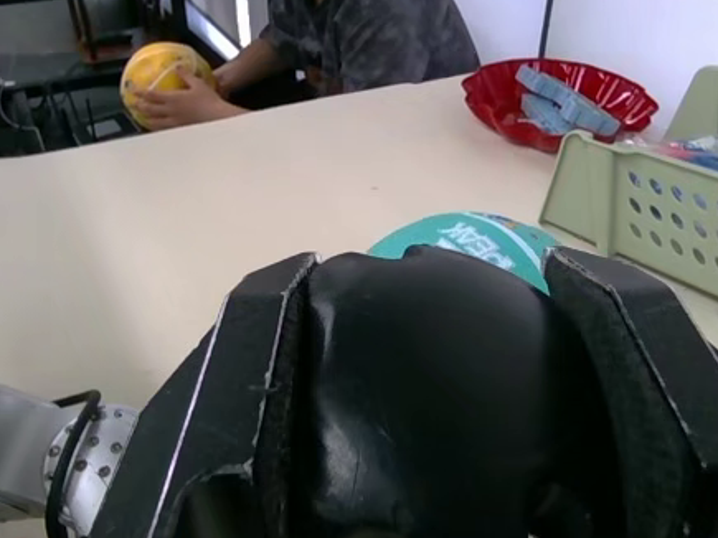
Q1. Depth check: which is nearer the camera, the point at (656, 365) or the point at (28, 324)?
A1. the point at (656, 365)

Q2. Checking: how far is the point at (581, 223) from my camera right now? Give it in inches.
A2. 23.5 inches

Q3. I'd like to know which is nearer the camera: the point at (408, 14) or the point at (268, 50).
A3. the point at (408, 14)

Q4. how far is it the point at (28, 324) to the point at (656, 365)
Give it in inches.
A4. 22.4 inches

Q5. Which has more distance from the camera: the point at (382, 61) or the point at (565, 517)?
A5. the point at (382, 61)

